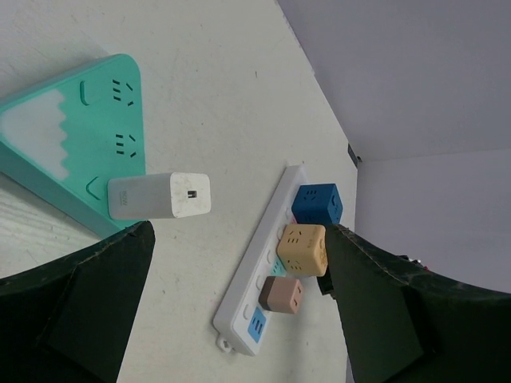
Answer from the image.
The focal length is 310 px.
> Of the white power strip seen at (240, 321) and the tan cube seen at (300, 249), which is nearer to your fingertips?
The white power strip
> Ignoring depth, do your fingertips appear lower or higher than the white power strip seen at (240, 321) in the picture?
Higher
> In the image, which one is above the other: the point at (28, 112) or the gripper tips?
The point at (28, 112)
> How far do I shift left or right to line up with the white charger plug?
Left by 1.8 inches
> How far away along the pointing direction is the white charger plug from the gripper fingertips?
2.0 inches
